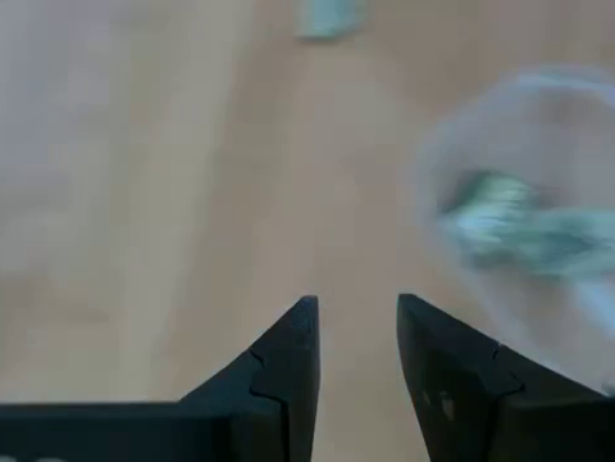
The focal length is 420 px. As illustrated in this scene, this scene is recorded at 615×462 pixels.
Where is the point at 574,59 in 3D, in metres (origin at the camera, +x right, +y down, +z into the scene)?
(0.141, -0.090, 0.214)

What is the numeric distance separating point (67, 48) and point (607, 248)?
375 millimetres

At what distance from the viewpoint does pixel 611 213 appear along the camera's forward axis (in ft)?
0.62

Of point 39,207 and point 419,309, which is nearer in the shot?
point 419,309

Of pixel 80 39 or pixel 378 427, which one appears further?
pixel 80 39

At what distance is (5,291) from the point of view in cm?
26.9

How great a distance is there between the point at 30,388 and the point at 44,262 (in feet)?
0.25

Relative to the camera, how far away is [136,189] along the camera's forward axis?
264 millimetres

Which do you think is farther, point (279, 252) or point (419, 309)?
point (279, 252)

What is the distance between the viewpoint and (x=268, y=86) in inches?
10.21

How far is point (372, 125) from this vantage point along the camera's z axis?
0.768 feet

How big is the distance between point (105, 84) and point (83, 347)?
181 millimetres

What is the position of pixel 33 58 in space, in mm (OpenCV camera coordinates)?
(-212, -134, 325)

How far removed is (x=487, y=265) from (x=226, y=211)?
0.472 feet

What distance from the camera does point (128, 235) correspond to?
0.839 ft

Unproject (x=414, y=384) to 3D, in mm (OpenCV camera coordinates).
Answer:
(24, 34, 92)

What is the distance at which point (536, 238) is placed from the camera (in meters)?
0.19

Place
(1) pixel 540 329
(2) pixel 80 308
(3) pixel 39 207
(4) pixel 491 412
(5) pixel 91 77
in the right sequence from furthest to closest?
(5) pixel 91 77, (3) pixel 39 207, (2) pixel 80 308, (1) pixel 540 329, (4) pixel 491 412

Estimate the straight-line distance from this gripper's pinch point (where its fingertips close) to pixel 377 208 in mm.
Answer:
118

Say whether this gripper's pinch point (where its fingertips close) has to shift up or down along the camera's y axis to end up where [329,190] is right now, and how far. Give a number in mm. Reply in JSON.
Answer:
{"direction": "up", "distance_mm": 43}

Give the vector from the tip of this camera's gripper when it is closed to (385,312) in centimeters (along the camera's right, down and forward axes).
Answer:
(2.6, 2.0, 9.5)

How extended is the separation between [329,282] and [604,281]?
12.6cm

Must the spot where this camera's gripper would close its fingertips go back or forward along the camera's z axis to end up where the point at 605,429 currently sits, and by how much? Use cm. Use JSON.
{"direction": "back", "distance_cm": 7.0}

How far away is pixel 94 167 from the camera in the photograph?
278 millimetres

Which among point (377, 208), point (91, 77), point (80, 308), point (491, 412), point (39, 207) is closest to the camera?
point (491, 412)

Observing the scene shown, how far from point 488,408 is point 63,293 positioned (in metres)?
0.27

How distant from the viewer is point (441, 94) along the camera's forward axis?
22.8 centimetres
